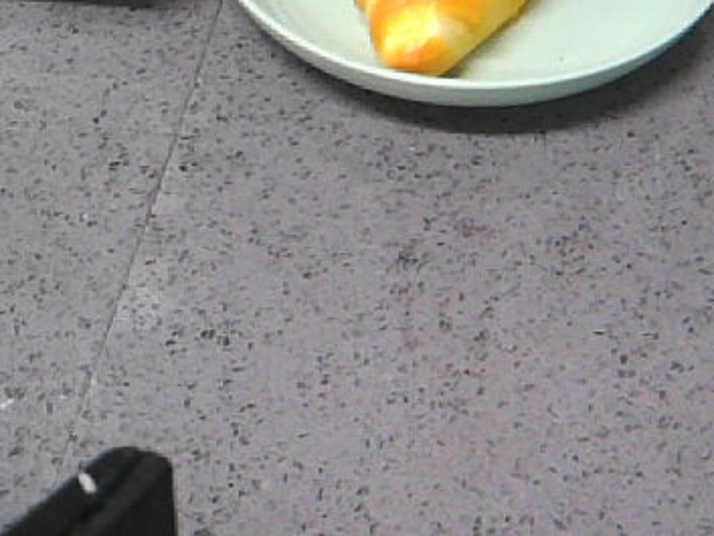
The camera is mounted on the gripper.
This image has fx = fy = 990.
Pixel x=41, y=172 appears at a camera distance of 335 mm.
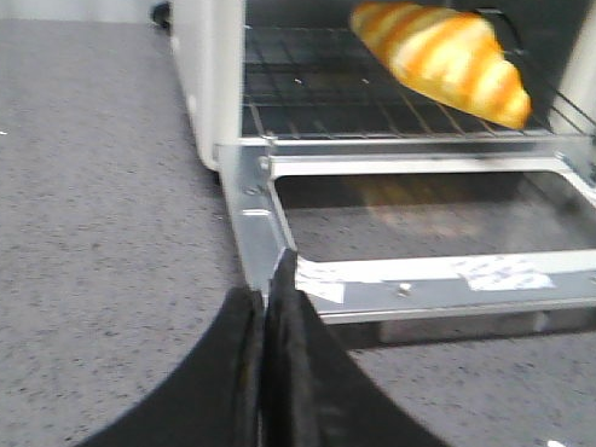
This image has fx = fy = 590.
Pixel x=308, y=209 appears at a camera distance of 439 mm.
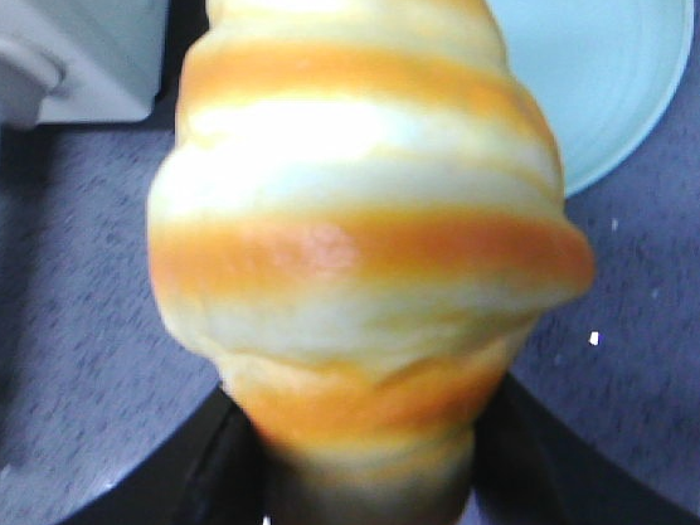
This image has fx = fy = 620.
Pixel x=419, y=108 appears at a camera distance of 76 mm.
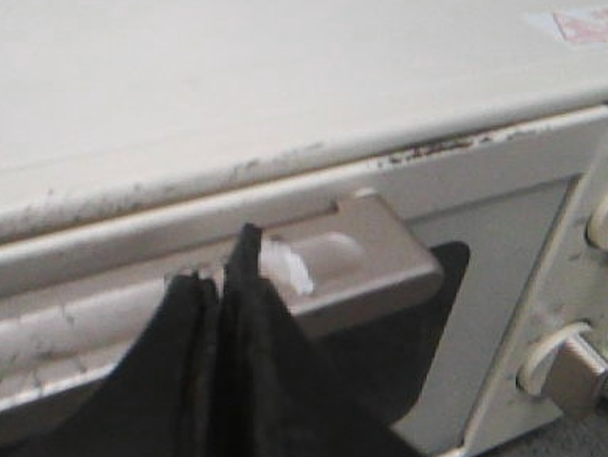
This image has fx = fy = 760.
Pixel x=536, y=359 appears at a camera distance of 307 mm.
